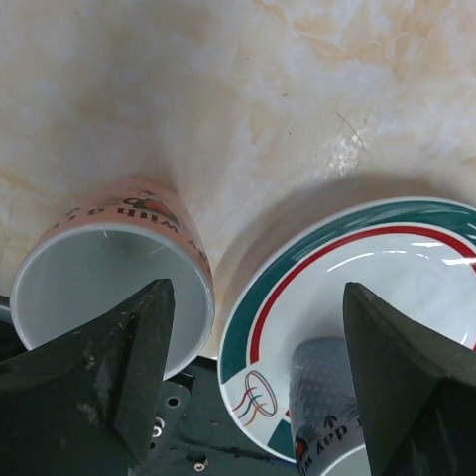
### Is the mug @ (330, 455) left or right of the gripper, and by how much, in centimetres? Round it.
Right 3 cm

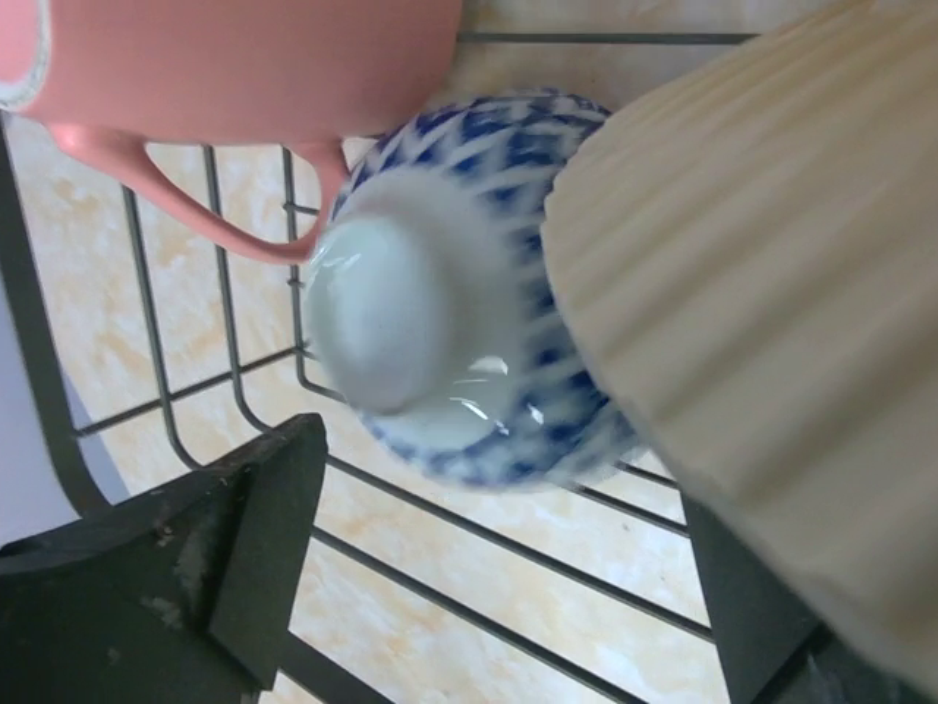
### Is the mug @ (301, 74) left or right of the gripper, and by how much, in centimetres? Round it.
Left 5 cm

